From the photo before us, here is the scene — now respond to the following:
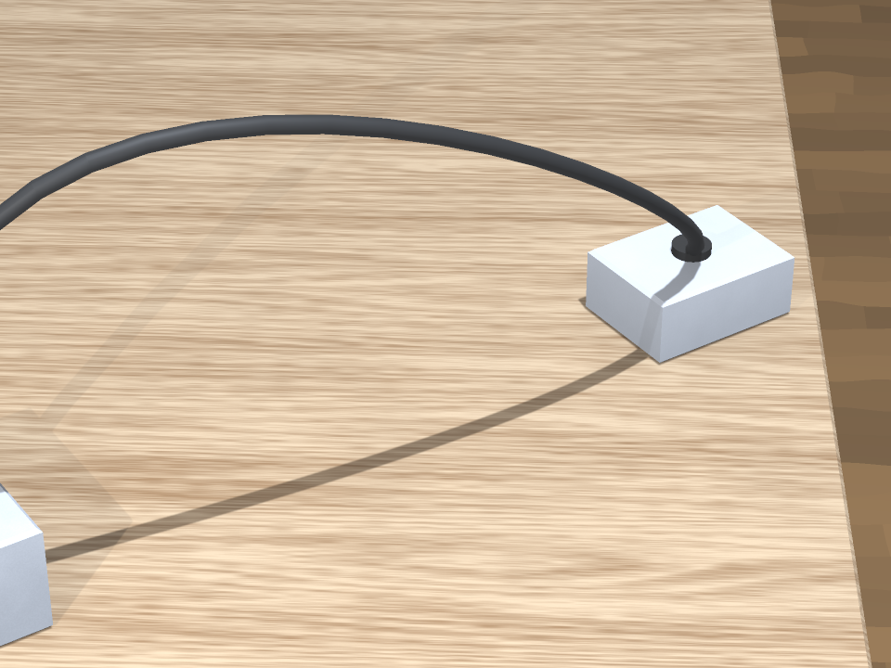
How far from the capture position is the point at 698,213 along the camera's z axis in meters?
1.366

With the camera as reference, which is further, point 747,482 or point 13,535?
point 747,482

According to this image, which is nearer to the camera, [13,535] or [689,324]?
[13,535]

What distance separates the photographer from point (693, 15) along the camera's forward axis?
1648 millimetres

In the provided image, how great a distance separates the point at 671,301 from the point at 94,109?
0.427 metres

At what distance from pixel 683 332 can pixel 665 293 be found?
2.5 centimetres

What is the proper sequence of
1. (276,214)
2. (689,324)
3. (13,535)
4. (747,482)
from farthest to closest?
(276,214), (689,324), (747,482), (13,535)

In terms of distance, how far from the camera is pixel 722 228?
135.3 centimetres

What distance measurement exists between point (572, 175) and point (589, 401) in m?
0.166

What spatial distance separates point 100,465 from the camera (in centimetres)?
124.1

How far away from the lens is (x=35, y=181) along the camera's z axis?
1012mm

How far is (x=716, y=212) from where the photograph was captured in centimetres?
136.7

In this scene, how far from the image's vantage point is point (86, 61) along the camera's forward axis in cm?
159.4

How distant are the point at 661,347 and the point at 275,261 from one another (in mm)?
229

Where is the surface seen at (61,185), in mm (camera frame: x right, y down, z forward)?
(-153, -59, 1013)

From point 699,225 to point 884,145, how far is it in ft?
5.579

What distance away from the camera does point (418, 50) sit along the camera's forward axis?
1607mm

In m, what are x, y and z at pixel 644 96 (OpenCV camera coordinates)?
(0.122, -0.145, 1.556)

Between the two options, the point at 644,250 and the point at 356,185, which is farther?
the point at 356,185

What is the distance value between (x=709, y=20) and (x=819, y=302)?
1114 mm

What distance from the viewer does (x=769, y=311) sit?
134.2 centimetres

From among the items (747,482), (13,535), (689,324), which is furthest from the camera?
(689,324)

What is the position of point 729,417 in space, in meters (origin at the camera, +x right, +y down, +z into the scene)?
(0.143, 0.042, 1.275)
